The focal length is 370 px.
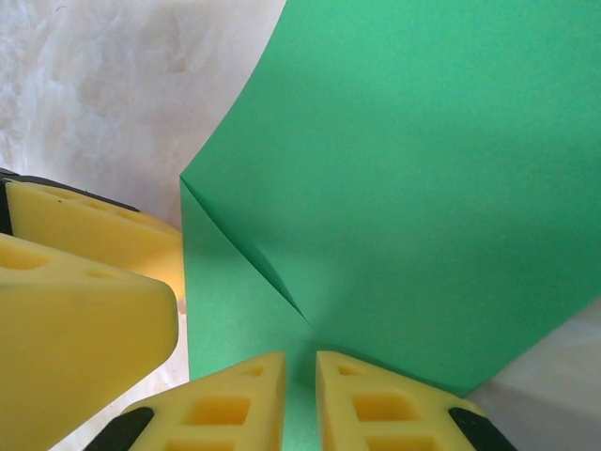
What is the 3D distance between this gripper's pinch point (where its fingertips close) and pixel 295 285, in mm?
21

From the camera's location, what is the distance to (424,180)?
0.272ft

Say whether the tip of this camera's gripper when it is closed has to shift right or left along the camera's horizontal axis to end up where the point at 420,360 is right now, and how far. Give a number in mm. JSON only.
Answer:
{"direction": "right", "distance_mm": 26}

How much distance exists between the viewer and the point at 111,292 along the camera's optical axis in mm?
65

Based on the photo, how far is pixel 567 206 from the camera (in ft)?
0.226

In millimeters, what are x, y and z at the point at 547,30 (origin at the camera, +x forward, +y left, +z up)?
(70, -47, 38)

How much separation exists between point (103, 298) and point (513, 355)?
3.05 inches

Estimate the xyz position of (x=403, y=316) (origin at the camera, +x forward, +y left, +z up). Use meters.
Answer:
(0.085, -0.024, -0.020)

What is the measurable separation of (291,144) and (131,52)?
0.097m

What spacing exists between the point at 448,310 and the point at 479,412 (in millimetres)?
22

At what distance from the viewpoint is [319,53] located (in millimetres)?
96

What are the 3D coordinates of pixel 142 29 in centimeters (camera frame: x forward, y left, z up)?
(14.5, 6.3, 7.9)

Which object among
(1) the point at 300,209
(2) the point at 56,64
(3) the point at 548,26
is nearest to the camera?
(3) the point at 548,26

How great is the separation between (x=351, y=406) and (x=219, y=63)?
0.107 m

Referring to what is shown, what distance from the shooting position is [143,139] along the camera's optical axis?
0.476 ft

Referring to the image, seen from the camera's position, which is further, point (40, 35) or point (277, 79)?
point (40, 35)

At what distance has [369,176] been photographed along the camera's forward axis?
8.9cm

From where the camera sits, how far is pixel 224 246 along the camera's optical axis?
0.367 feet

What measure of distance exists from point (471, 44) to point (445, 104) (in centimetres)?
1.3

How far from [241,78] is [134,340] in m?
0.082

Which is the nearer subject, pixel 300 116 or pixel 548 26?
pixel 548 26

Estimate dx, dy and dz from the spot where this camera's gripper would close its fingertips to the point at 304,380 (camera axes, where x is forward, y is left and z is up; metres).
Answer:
(0.003, 0.000, -0.004)

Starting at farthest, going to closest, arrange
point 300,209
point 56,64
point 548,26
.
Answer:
1. point 56,64
2. point 300,209
3. point 548,26

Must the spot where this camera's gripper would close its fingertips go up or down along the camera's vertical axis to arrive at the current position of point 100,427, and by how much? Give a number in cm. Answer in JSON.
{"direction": "down", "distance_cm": 5.5}

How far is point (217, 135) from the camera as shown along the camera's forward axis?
0.118 m

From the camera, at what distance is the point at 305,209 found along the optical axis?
98 mm

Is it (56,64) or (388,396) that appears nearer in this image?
(388,396)
